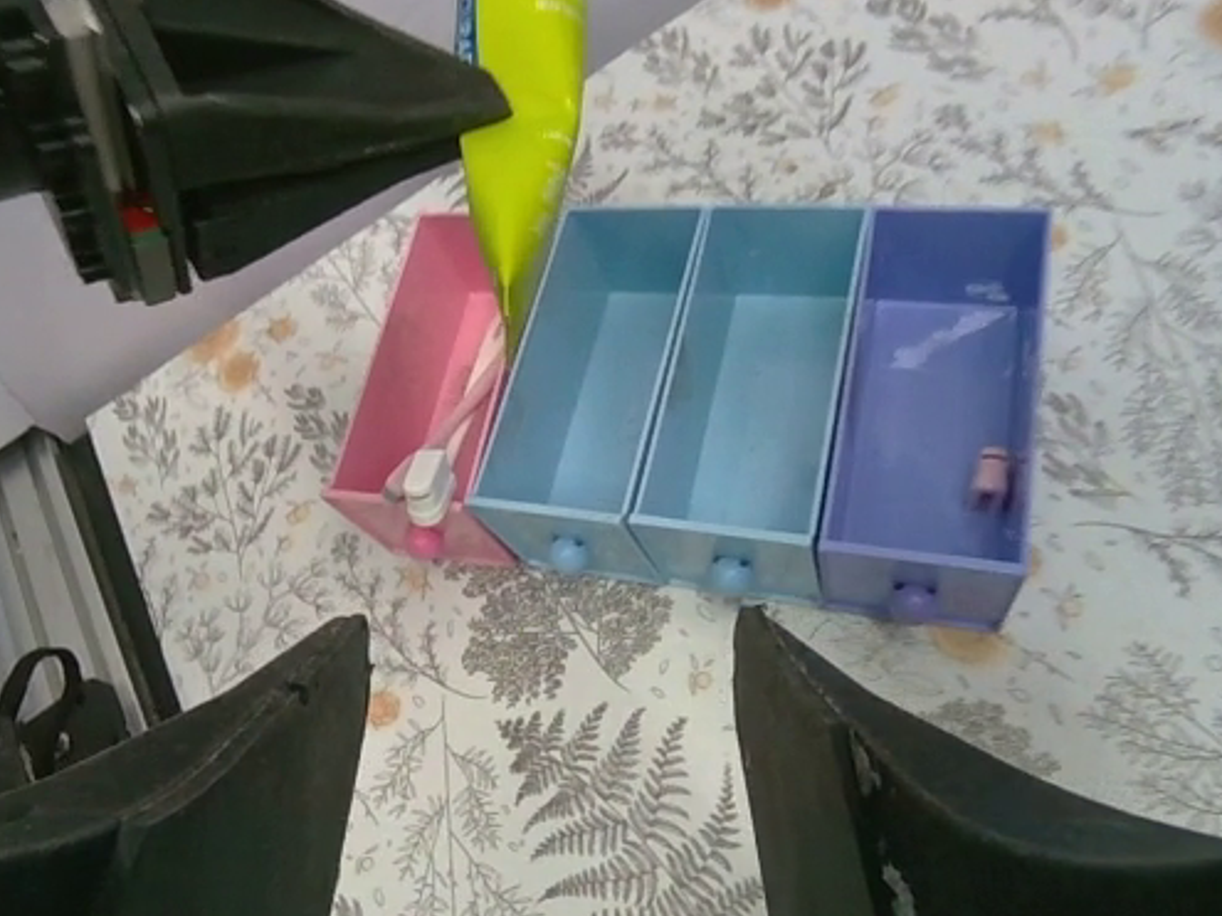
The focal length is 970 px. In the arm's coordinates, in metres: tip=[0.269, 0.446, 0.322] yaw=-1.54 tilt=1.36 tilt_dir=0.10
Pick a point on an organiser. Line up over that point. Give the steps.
Organiser: at (736, 393)
Where the gripper would land: (770, 875)
Gap right in the picture ≈ 0.007 m, ignoring height (the point only appears left of the landing spot because of the viewpoint)
Gap up in the picture ≈ 0.228 m
Picture right, in the arm's axes = (cos(yaw), sin(yaw)) = (cos(-1.54), sin(-1.54)) = (0.031, -1.000)
Picture up, in the arm's axes = (-sin(yaw), cos(yaw)) = (1.000, 0.031)
Move = gap right × picture right + gap up × picture up = 0.007 × (0.031, -1.000) + 0.228 × (1.000, 0.031) = (0.228, 0.000) m
Target = tip + move = (0.269, 0.446) + (0.228, 0.000) = (0.497, 0.446) m
Length of the move = √(0.228² + 0.000²) = 0.228 m
Lined up already (within 0.02 m)? 0.228 ≥ 0.02, so no
